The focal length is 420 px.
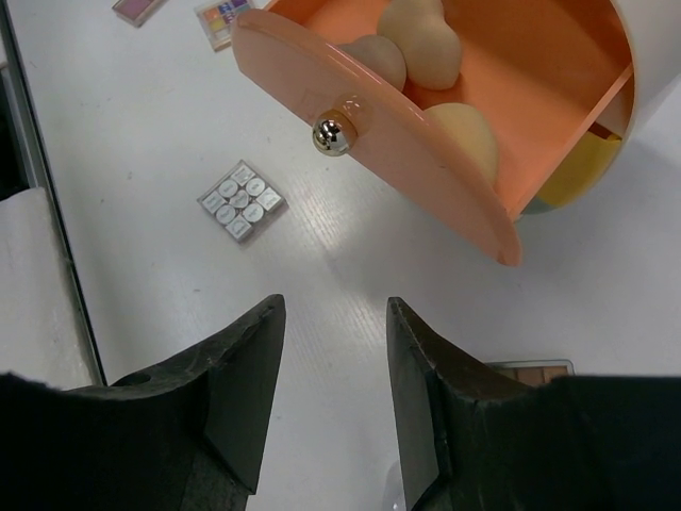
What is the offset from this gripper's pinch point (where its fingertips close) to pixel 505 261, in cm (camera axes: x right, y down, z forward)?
(8.4, -1.5, 5.9)

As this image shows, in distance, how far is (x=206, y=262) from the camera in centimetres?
41.6

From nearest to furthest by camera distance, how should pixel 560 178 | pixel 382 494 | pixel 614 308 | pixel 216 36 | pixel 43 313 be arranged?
pixel 560 178
pixel 382 494
pixel 614 308
pixel 43 313
pixel 216 36

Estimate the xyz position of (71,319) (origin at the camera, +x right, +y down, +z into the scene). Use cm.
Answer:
(-27.4, 6.6, 40.7)

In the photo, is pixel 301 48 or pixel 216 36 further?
pixel 216 36

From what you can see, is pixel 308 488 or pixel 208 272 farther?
pixel 208 272

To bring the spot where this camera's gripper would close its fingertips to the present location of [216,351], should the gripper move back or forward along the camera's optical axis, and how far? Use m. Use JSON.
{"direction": "back", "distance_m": 0.056}

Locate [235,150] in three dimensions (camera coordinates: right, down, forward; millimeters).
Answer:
(-125, -111, 456)

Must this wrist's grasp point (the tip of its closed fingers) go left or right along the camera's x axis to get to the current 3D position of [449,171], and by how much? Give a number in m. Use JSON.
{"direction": "right", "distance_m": 0.047}

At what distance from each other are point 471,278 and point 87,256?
39.1 cm

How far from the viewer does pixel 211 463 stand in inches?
3.02

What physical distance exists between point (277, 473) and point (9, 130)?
0.50 meters

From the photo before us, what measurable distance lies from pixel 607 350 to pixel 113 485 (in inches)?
15.25

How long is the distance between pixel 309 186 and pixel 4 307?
0.33 metres

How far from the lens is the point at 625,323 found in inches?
13.86

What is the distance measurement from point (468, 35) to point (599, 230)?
0.23 m

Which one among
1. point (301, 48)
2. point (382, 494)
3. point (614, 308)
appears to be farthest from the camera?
point (614, 308)

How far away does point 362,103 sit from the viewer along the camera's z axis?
181mm

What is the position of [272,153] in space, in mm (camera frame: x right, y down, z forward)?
(-83, -106, 449)

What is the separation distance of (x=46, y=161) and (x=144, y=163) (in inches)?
5.20

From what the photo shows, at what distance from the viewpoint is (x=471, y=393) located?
67 mm

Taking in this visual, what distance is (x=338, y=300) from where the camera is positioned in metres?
0.39

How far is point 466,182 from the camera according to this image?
173mm

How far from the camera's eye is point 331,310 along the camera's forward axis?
0.39m

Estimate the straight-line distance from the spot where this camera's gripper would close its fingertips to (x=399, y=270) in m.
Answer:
0.25

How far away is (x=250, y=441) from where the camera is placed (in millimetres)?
105

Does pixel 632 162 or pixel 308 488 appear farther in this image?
pixel 632 162
